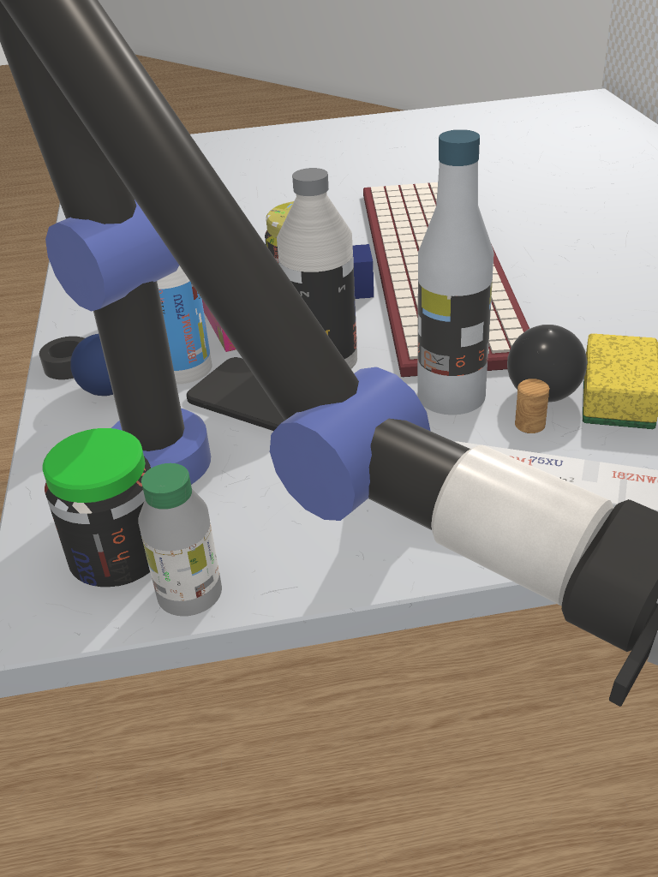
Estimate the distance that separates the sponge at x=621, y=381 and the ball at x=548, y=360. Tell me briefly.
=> Looks like 6.2 centimetres.
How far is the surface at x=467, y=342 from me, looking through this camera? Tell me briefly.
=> Approximately 73.8 centimetres.
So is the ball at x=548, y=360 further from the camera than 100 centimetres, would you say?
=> No
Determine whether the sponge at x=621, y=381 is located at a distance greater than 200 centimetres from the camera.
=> No
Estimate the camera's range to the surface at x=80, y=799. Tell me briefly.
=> Somewhere near 127.9 centimetres.
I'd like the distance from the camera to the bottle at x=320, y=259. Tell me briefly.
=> Looks like 76.7 centimetres.
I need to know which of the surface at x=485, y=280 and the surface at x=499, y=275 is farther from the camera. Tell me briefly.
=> The surface at x=499, y=275, I'd say.
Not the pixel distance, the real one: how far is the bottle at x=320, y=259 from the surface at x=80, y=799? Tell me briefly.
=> Straight line: 90.7 centimetres.
